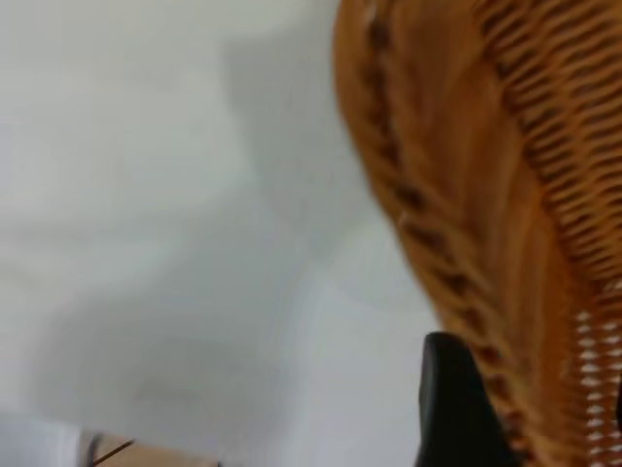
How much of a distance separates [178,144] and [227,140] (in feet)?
0.065

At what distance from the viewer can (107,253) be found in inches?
10.37

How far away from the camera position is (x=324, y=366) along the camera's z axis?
286 millimetres

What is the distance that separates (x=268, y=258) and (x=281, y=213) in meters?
0.023

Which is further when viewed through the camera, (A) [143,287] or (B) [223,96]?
(A) [143,287]

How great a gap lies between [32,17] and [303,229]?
0.126 meters

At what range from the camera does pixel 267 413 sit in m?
0.306

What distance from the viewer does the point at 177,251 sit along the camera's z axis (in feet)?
0.851

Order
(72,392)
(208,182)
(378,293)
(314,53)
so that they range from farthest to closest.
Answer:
(72,392) → (378,293) → (208,182) → (314,53)

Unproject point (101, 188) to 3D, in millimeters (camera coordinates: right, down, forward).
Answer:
(-89, -22, 247)

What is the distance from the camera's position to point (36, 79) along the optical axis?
225mm

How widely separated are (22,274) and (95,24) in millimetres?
124

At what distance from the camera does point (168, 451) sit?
1.083 feet

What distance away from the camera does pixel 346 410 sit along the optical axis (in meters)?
0.300

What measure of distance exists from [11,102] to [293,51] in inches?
4.39

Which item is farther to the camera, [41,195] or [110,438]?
[110,438]

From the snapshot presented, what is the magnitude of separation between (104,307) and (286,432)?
11.3 centimetres

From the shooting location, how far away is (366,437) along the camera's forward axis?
12.16 inches

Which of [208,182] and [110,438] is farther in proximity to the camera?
[110,438]

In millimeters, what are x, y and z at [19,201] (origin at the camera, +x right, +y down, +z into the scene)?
(-125, -16, 254)

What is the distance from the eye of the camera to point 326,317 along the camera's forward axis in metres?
0.271

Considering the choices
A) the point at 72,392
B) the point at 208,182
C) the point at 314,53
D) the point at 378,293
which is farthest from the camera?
the point at 72,392

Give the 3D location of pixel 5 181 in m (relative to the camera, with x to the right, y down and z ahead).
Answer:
(-0.129, -0.025, 0.249)
